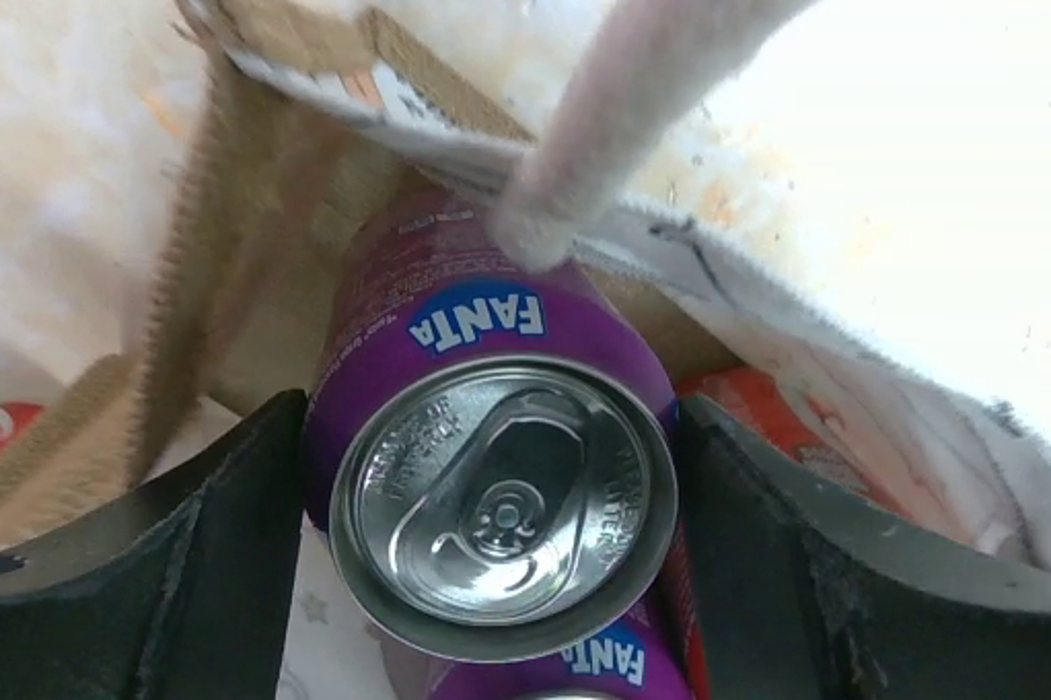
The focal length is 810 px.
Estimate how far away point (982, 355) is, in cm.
26.6
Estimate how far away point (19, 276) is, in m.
0.258
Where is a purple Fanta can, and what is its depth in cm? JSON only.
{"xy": [492, 488], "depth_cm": 12.2}
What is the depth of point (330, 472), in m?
0.122
